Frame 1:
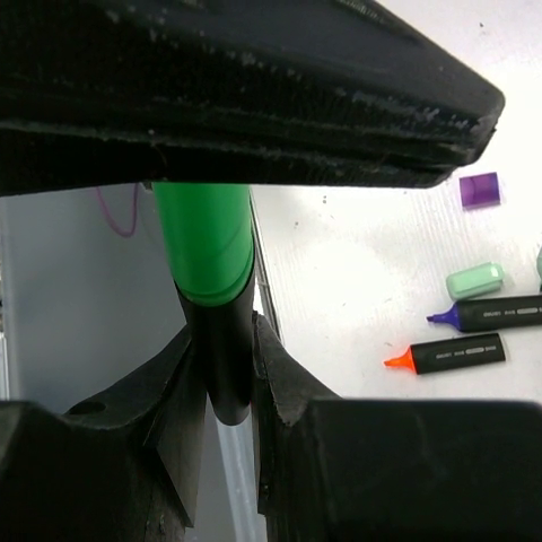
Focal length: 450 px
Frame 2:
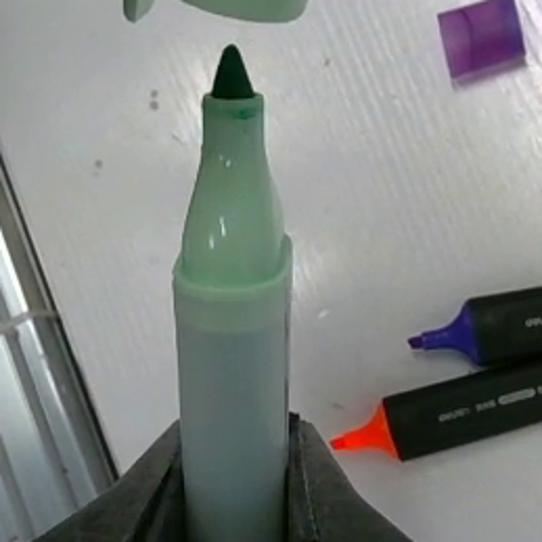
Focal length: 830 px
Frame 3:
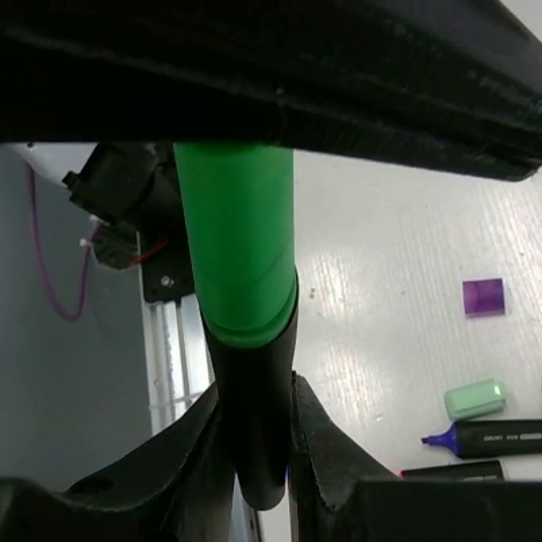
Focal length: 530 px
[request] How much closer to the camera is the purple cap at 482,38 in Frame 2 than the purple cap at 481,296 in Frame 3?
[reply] 9.4 cm
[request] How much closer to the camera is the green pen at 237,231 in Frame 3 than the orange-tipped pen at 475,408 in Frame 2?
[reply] 25.6 cm
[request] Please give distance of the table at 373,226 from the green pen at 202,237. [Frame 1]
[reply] around 40.1 cm
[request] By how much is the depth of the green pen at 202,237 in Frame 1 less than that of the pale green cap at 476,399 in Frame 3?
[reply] 32.7 cm
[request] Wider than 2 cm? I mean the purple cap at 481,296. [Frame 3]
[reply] yes
